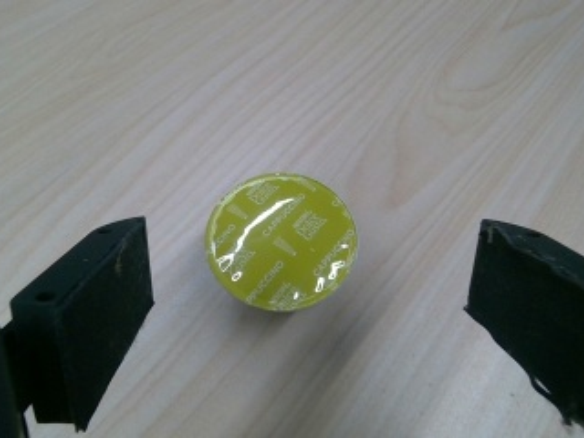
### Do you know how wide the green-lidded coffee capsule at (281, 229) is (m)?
Approx. 0.052 m.

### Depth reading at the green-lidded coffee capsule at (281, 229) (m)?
Approx. 0.139 m.

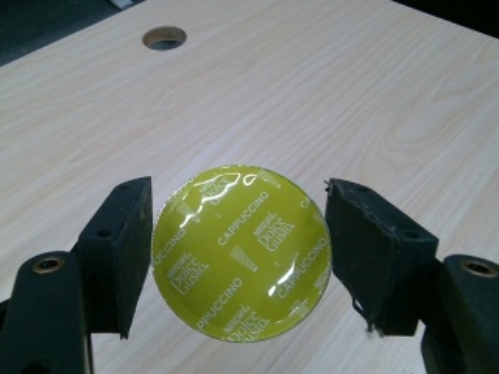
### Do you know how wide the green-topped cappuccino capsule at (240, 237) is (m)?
Approx. 0.045 m.

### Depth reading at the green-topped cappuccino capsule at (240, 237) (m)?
Approx. 0.085 m.

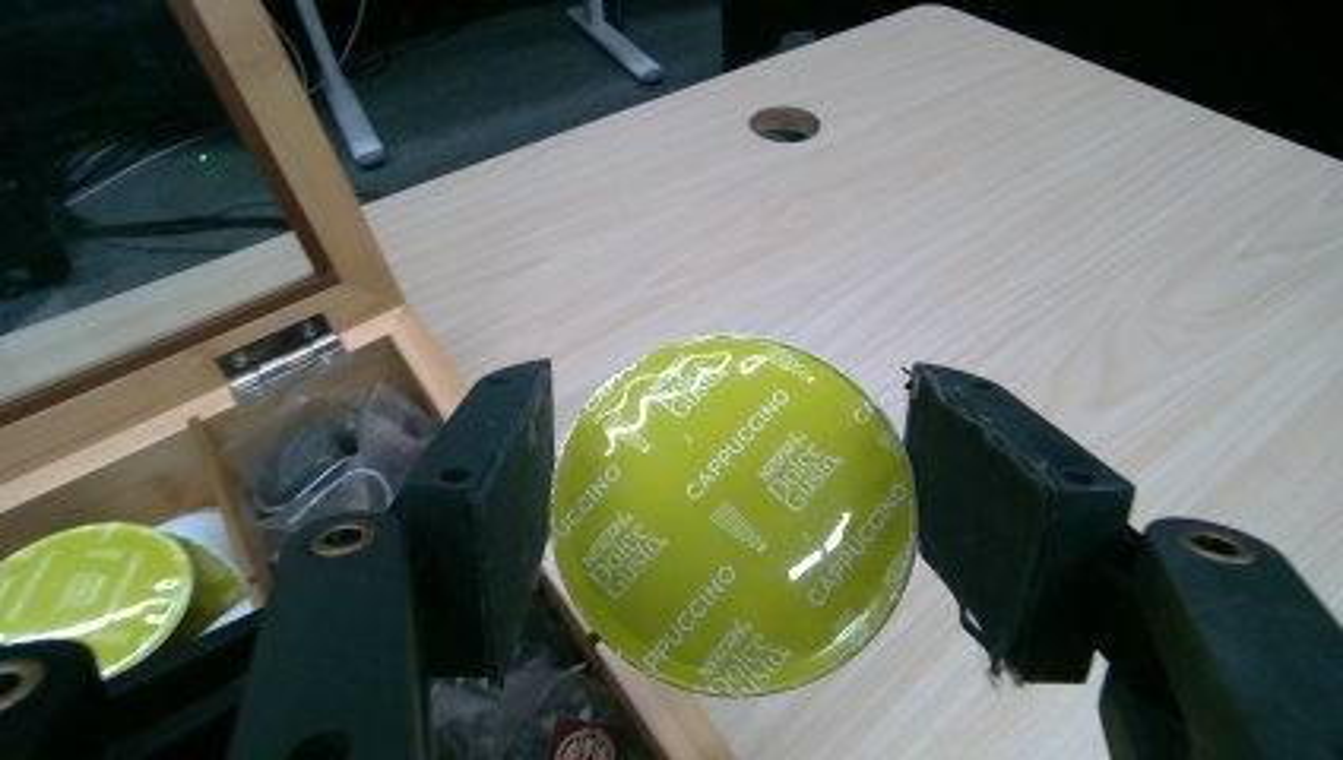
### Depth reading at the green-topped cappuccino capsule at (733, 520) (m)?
Approx. 0.083 m.

